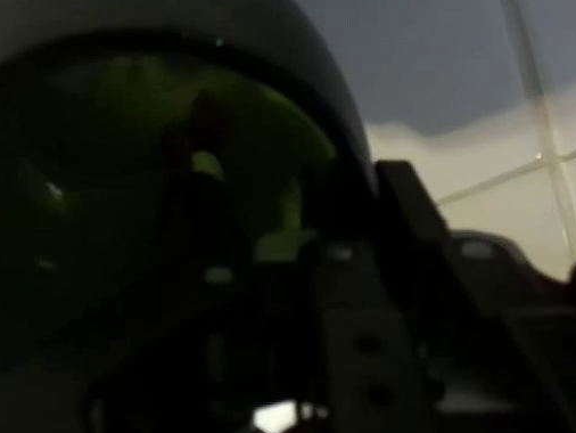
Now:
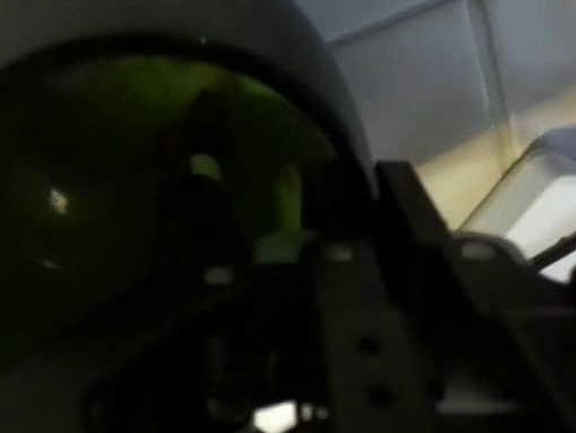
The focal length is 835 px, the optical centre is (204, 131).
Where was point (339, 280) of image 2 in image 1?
on the gripper
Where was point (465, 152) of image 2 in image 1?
hidden
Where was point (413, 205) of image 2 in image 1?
on the gripper
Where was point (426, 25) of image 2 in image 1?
[507, 193]
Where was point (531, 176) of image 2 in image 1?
out of view
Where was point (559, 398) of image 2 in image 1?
on the gripper
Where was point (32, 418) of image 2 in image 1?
on the gripper
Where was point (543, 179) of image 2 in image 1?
out of view
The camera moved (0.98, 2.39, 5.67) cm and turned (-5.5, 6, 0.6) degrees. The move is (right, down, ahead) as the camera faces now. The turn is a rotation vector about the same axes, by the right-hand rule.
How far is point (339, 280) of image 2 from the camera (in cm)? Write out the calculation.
Match in image 1: it moves with the camera, so can't triangulate
Depth ≈ 12.0 cm
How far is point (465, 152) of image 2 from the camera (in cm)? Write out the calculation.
Match in image 1: hidden, so can't triangulate
Depth ≈ 27.3 cm
